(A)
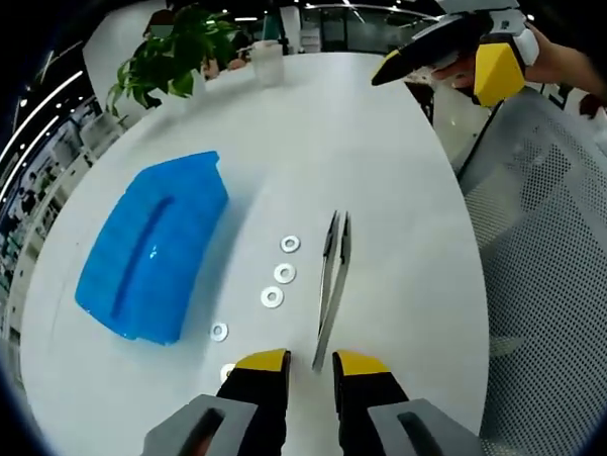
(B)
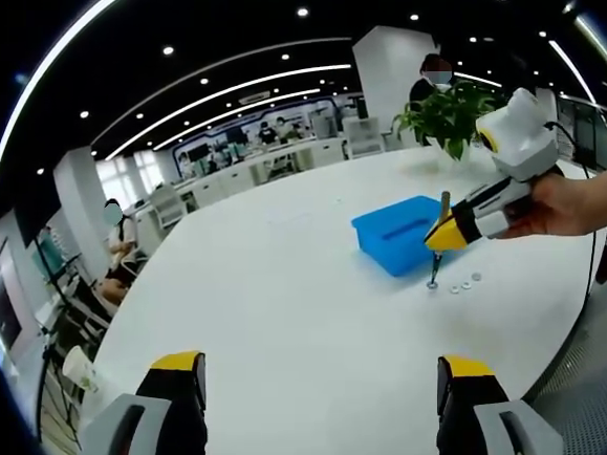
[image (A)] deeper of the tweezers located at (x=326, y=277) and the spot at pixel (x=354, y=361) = The tweezers located at (x=326, y=277)
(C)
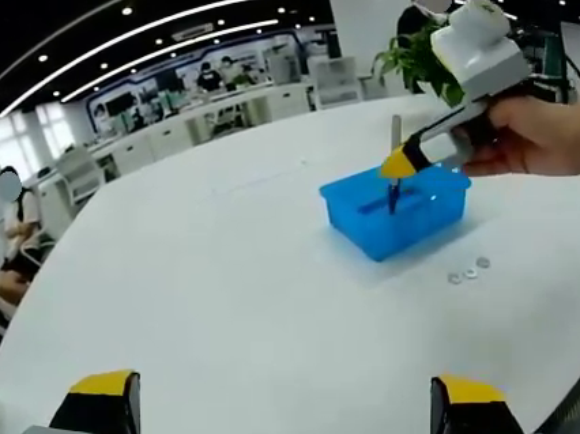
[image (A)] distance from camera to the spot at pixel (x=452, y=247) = 14.8 centimetres
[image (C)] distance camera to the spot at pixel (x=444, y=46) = 17.3 centimetres
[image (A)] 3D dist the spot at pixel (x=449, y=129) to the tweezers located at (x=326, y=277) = 231.4 centimetres
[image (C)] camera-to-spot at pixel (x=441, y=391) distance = 7.9 centimetres
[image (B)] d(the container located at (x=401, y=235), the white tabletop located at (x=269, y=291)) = 25.1 centimetres
